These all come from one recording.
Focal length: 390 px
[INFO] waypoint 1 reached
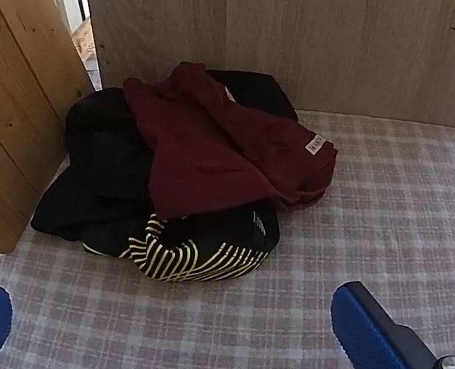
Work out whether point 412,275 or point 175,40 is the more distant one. Point 175,40
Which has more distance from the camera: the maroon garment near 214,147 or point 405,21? Point 405,21
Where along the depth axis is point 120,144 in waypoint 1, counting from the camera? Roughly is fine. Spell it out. Three hundred seventy-three millimetres
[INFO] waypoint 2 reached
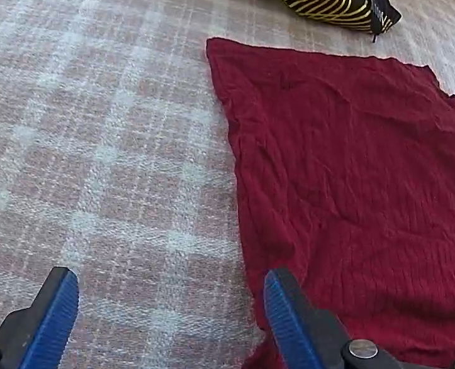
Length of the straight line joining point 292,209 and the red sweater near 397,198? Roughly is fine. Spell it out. Seventy-one millimetres
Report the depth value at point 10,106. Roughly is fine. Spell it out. One hundred eighty-one millimetres
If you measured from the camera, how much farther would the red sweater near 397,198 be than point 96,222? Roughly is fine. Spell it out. Forty-four millimetres
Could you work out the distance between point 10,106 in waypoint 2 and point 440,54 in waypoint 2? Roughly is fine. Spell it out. Three hundred seventy-one millimetres
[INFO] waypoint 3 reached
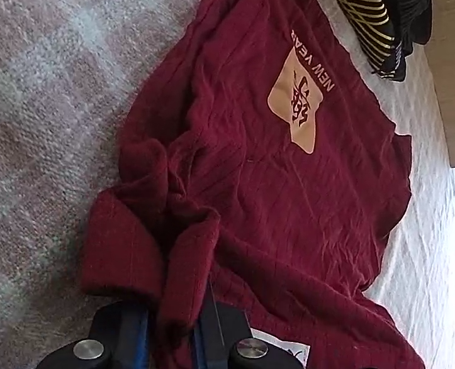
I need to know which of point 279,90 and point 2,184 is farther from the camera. Point 279,90
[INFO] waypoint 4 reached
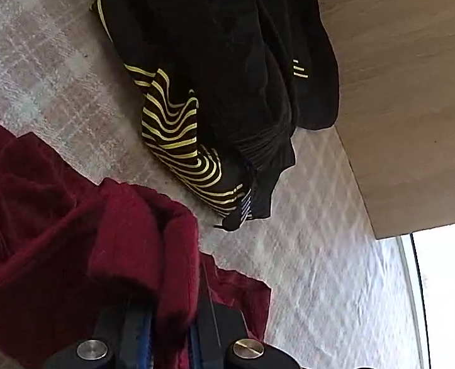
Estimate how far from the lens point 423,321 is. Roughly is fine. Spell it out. One thousand forty-six millimetres
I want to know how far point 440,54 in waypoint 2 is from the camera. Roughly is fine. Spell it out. Three hundred twenty-eight millimetres
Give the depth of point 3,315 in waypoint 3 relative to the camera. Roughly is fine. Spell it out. Ninety-five millimetres
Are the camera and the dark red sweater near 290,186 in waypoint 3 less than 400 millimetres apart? Yes
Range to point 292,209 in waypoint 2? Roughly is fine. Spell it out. One hundred ninety-two millimetres
